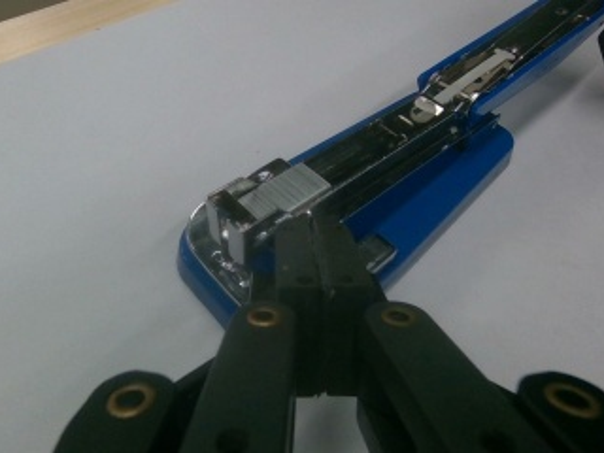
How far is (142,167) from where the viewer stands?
0.527ft

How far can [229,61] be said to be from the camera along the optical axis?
211mm

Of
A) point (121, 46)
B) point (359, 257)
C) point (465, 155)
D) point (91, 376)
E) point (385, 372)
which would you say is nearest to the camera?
point (385, 372)

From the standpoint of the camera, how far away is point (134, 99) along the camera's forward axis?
0.19 metres

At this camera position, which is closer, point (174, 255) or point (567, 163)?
point (174, 255)

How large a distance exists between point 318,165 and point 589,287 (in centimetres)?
10.3

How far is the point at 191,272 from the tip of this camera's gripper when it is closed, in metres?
0.04

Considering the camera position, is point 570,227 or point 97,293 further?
point 570,227

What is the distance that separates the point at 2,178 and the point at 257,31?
0.15 metres

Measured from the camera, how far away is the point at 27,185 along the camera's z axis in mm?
151

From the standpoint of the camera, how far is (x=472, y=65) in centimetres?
15.8

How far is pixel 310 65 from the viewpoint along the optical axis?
0.697 ft

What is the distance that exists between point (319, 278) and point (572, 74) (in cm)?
21.2

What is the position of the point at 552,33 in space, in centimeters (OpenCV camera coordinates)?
(9.9, -7.8, 17.2)

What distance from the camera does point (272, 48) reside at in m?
0.22

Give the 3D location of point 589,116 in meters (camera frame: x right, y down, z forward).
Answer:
(0.130, -0.050, 0.197)

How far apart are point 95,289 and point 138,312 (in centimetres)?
1.8

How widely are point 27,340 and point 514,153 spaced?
19.2 centimetres

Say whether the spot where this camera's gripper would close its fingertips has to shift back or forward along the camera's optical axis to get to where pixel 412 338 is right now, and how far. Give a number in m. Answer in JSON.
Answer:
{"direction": "back", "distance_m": 0.048}

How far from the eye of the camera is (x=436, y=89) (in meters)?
0.15

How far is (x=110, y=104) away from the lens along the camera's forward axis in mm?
184

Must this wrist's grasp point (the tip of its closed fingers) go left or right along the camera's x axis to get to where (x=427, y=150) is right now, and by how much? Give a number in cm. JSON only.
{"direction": "right", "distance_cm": 4.1}

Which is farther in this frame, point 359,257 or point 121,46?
point 121,46

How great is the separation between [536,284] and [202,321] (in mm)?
108

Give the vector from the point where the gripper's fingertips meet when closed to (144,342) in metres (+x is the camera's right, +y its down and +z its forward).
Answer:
(-0.047, 0.027, 0.003)

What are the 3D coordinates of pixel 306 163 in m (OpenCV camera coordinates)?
(0.001, -0.016, 0.101)

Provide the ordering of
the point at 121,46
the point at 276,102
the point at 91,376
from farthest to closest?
the point at 121,46 → the point at 276,102 → the point at 91,376
